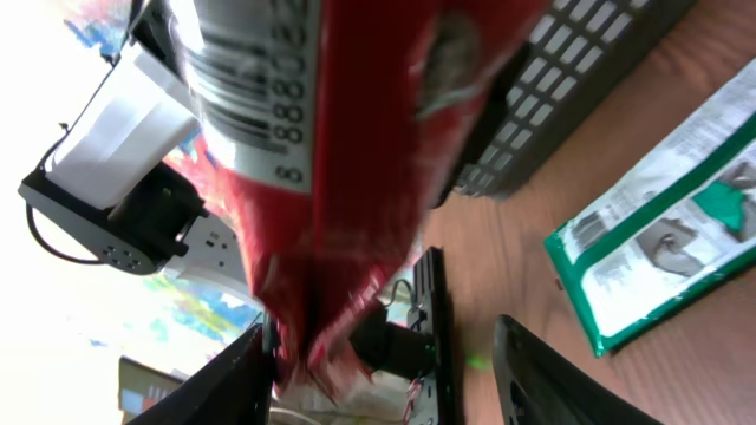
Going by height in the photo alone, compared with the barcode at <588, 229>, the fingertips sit lower.
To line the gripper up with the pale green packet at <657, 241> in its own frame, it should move 21.1cm to the right and 6.8cm down.
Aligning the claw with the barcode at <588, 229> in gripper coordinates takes 19.9cm to the right and 9.3cm down.
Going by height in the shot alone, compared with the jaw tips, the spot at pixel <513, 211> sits higher.
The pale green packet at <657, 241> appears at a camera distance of 28.4cm.
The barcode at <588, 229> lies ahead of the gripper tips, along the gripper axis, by 24.8cm.
